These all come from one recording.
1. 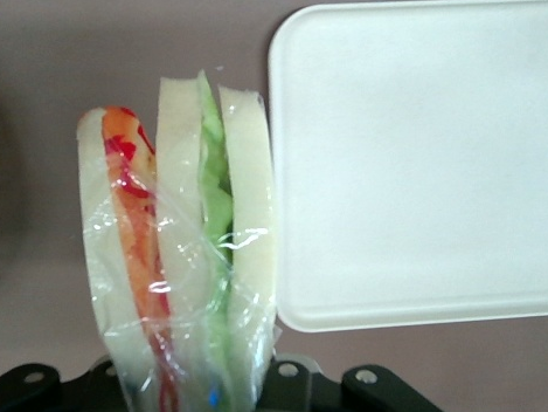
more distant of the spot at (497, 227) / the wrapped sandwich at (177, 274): The spot at (497, 227)
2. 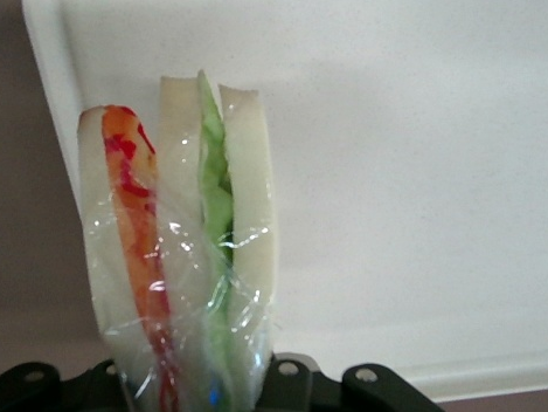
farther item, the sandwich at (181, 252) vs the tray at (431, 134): The tray
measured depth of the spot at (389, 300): 25.6 cm
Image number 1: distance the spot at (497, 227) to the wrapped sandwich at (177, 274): 34.3 cm
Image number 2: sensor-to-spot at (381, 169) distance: 21.8 cm
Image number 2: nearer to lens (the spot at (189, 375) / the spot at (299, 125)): The spot at (189, 375)
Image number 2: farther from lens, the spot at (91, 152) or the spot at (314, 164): The spot at (314, 164)
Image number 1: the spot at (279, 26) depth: 30.0 cm
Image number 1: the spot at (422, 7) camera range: 30.4 cm
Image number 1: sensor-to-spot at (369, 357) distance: 44.2 cm
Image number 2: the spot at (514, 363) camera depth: 29.0 cm
